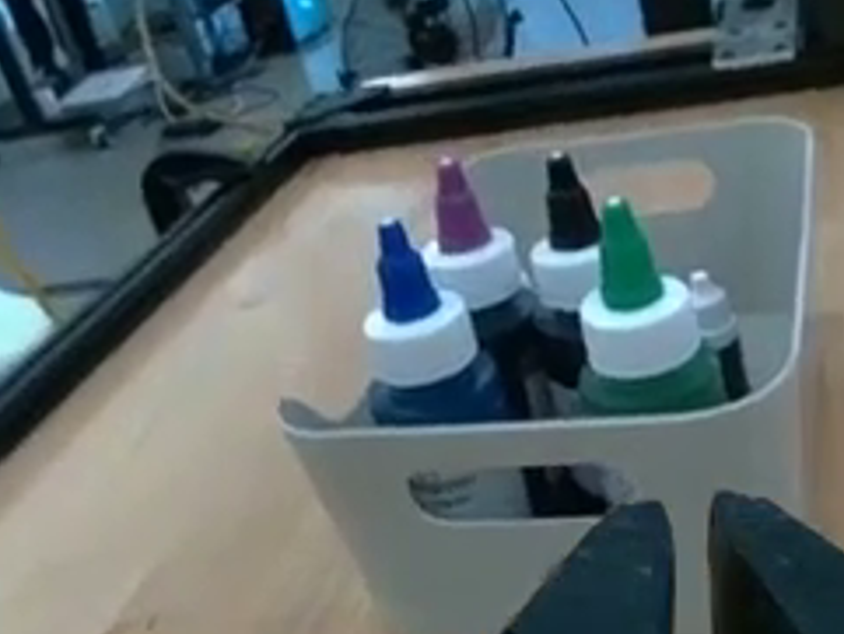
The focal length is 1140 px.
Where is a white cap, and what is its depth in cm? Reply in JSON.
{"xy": [646, 338], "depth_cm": 26.3}
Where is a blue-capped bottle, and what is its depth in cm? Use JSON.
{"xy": [436, 380], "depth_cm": 28.5}
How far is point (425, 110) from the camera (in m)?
0.770
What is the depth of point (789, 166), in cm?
40.8
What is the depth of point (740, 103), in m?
0.694
